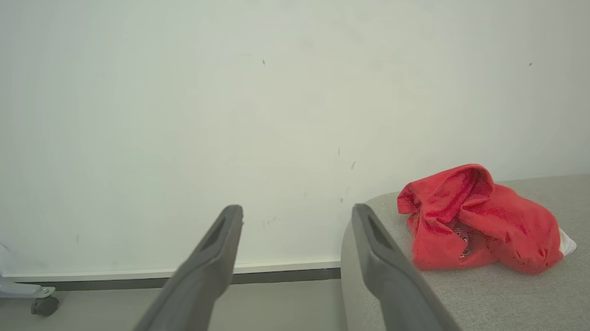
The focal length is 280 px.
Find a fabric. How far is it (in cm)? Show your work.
Pixel: (479, 227)
Edges: (479, 266), (482, 167)
Apparent size = sqrt((482 - 479)^2 + (266 - 167)^2) = 99 px
Real size ≈ 11.0 cm
Distance from the camera = focal length * real size / apparent size = 280 * 11.0 / 99 = 31.1 cm
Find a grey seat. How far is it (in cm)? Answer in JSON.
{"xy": [564, 327], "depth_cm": 23.2}
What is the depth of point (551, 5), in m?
0.502
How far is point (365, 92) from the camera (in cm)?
59.1
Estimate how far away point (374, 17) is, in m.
0.530
